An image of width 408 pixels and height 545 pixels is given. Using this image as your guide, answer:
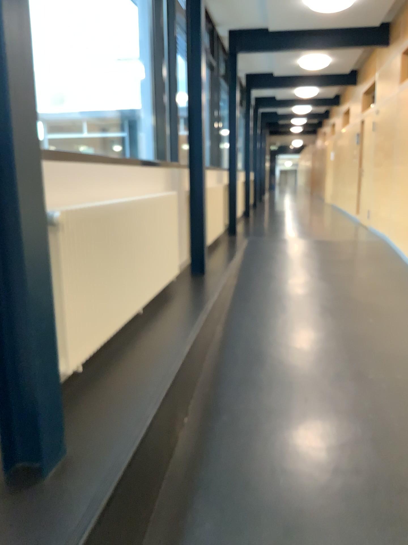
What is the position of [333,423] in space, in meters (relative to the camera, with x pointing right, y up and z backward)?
(0.73, -0.87, -2.56)

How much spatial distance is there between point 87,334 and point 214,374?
1.15 meters

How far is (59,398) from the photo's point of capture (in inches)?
80.0

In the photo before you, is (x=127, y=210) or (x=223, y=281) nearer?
(x=127, y=210)

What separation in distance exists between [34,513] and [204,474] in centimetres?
101

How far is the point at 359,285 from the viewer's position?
4.86 m

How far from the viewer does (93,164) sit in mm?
2652

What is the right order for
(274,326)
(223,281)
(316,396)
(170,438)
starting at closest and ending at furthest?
1. (170,438)
2. (316,396)
3. (274,326)
4. (223,281)

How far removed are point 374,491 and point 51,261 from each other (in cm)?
173

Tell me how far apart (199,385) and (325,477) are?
1.05 m

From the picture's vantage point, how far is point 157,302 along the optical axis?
3596 mm

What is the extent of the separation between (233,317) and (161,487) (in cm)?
215

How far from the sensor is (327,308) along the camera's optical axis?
4.25 meters

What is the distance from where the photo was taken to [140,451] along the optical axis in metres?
1.84

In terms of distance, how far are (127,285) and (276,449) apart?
4.22ft

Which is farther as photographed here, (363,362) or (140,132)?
(140,132)

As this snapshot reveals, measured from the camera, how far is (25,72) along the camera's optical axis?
54.4 inches

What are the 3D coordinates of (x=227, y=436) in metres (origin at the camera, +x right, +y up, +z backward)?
(0.13, -0.91, -2.47)

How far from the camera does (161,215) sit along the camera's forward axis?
376 cm

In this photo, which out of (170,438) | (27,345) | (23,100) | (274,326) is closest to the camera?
(23,100)

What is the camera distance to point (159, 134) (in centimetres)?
439

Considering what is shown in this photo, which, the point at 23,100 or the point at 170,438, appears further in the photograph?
the point at 170,438

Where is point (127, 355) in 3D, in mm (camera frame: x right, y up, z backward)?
(-422, -496, -2568)
